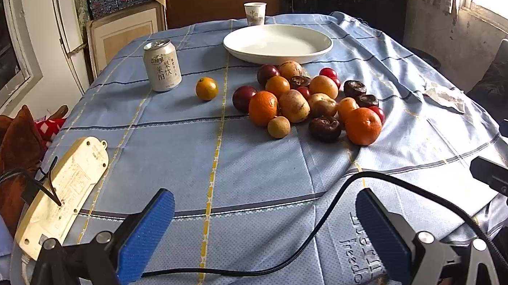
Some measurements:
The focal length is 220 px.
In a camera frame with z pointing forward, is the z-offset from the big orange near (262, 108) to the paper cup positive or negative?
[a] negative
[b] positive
b
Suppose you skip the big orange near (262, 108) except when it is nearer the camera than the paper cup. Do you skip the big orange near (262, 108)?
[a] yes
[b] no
b
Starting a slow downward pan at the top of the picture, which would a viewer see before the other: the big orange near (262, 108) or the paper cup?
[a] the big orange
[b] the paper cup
b
